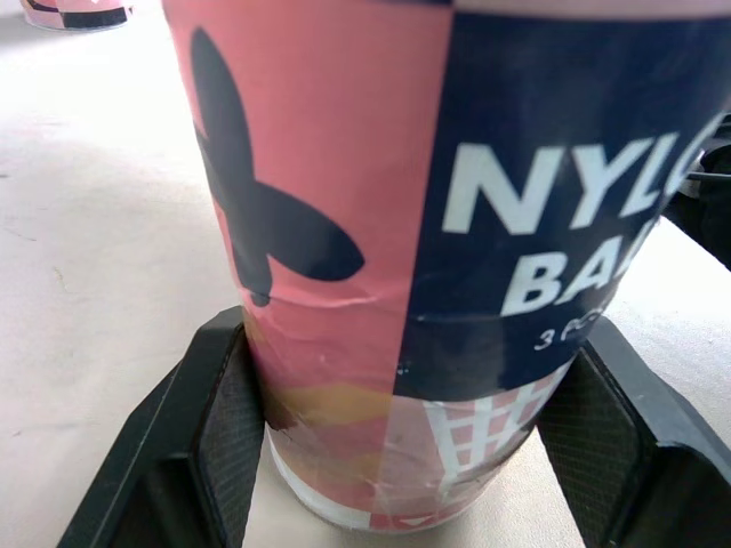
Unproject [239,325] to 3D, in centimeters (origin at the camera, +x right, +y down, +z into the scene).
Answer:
(-2.1, 0.9, 7.5)

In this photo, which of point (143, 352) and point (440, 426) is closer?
point (440, 426)

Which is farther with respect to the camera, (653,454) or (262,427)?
(262,427)

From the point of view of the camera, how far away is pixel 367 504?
0.078 meters

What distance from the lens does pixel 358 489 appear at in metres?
0.075

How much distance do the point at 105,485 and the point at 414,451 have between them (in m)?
0.041

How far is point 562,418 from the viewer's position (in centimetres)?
7.4

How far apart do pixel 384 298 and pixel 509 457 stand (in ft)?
0.146

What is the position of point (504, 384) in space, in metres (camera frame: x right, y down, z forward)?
(0.018, 0.014, 0.058)

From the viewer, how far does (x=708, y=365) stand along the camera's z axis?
0.124 meters

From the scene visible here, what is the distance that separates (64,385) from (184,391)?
2.69 inches

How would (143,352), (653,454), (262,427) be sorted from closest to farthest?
(653,454)
(262,427)
(143,352)

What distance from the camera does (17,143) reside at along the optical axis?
19.6cm

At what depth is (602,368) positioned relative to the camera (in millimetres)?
65

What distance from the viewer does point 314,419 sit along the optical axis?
0.068m

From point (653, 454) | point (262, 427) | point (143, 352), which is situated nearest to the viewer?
point (653, 454)

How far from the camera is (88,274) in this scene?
140mm

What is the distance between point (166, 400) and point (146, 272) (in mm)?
93

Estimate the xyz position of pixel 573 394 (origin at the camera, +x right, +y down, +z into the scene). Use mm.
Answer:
(33, 19, 70)

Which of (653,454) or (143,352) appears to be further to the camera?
(143,352)

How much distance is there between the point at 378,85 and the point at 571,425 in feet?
0.200

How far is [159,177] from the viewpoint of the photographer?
0.603ft

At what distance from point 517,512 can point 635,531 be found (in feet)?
0.107
